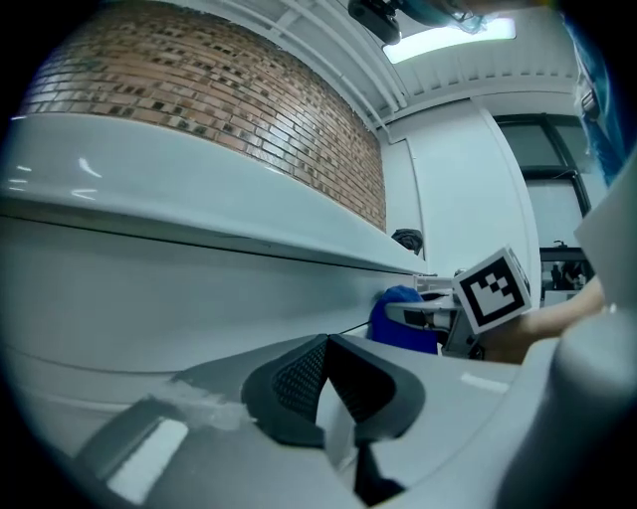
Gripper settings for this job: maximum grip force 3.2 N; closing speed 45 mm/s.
Is the spot at 392,333 or is pixel 431,196 the farther one from the camera?
pixel 431,196
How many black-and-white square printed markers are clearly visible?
One marker
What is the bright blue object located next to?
The device bearing the printed marker
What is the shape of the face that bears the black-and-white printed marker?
The face bearing the marker is square.
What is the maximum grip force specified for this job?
3.2 N
